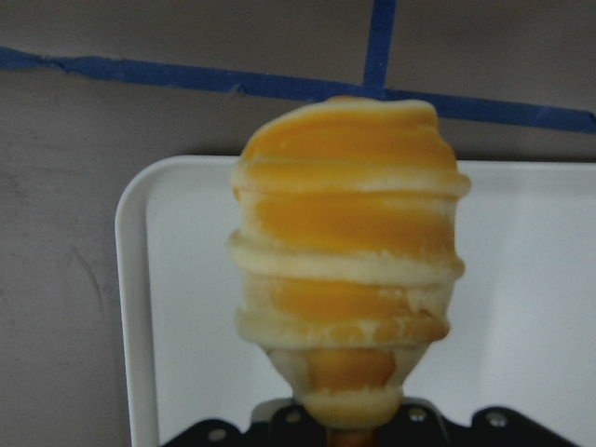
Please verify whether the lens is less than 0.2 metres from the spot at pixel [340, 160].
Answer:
Yes.
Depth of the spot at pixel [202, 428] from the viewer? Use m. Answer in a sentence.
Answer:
Looking through the camera, the spot at pixel [202, 428] is about 0.107 metres away.
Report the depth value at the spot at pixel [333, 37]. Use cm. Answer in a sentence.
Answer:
The spot at pixel [333, 37] has a depth from the camera of 19.2 centimetres.
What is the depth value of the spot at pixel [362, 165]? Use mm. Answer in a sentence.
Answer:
From the viewpoint of this photo, the spot at pixel [362, 165] is 103 millimetres away.
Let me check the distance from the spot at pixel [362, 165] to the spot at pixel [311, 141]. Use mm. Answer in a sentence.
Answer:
The spot at pixel [362, 165] and the spot at pixel [311, 141] sit about 14 millimetres from each other.
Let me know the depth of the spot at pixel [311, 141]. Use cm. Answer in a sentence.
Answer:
The distance from the camera to the spot at pixel [311, 141] is 10.6 centimetres.
